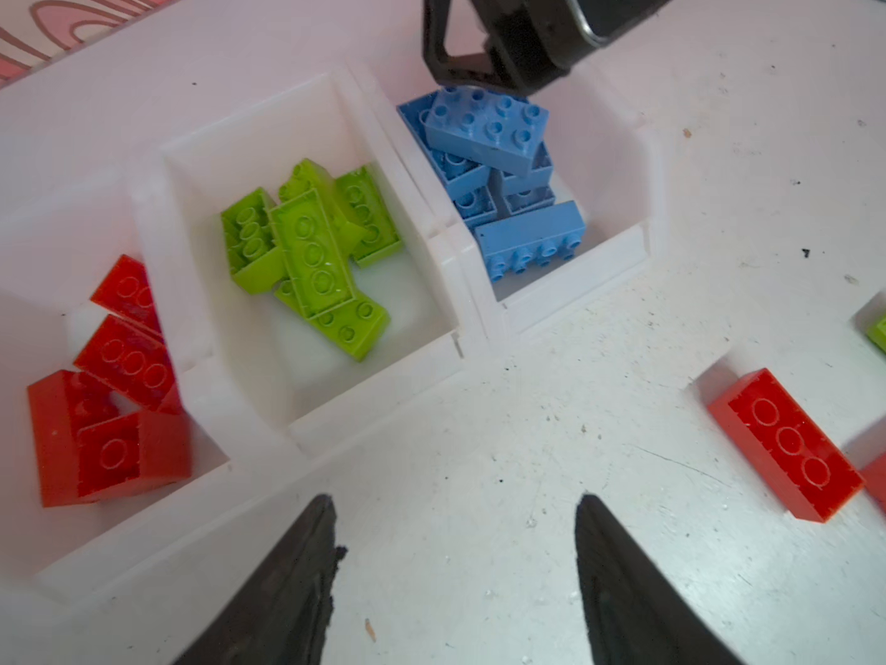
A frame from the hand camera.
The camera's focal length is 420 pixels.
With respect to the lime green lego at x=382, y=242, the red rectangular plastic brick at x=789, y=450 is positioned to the right in the frame.
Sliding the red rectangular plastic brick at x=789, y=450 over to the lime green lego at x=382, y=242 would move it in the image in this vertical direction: up.
